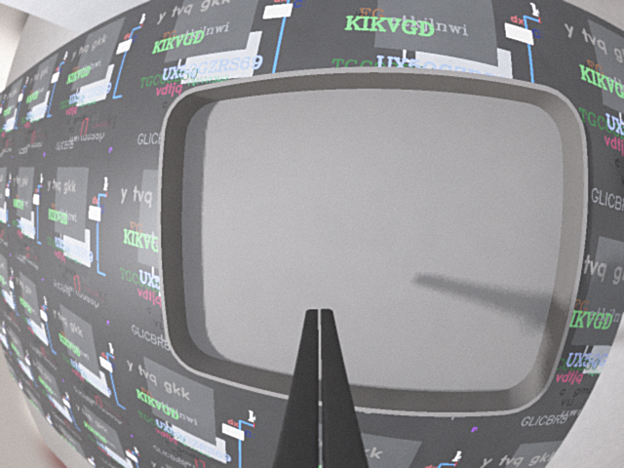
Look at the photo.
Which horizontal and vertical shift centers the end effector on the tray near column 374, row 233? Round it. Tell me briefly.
Roughly 4 cm to the right and 2 cm up.
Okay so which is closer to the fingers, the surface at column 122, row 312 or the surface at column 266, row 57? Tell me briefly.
Pretty sure it's the surface at column 266, row 57.
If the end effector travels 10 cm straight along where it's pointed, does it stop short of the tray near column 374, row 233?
No
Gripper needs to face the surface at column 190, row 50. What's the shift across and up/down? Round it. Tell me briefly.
11 cm to the left and 15 cm up, then it's aligned.
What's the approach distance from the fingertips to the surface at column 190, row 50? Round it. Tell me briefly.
Around 15 cm to go.
